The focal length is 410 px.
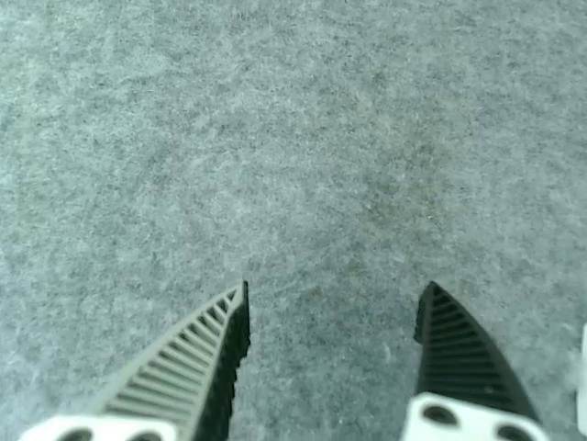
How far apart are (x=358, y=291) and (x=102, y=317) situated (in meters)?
0.112

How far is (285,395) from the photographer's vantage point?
17.4 centimetres

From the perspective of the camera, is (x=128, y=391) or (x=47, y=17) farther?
(x=47, y=17)

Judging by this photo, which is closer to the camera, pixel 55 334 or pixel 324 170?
pixel 55 334

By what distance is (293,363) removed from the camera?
0.178 m

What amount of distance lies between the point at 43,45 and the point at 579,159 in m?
0.286

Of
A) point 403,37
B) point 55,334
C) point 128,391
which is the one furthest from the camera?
point 403,37

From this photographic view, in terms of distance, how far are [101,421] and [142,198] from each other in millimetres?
134

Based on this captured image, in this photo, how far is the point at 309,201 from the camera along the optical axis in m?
0.199

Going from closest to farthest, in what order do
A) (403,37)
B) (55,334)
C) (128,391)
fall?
(128,391), (55,334), (403,37)

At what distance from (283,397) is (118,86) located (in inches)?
6.54

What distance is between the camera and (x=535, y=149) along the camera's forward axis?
0.727ft

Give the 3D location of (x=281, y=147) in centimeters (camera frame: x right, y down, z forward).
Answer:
(-0.5, -3.7, 20.6)

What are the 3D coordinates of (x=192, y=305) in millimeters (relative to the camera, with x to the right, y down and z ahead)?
(-44, 37, 181)

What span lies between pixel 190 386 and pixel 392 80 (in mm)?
195

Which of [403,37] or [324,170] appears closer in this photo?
[324,170]

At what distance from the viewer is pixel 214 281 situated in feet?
0.605

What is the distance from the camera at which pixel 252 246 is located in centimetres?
19.1

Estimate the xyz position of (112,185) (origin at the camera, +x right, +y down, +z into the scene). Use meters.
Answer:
(-0.083, -0.017, 0.192)

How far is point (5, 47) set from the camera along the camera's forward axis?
207mm

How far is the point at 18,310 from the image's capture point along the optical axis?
0.174m

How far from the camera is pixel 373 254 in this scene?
0.195 m

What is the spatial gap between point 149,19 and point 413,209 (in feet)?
0.552
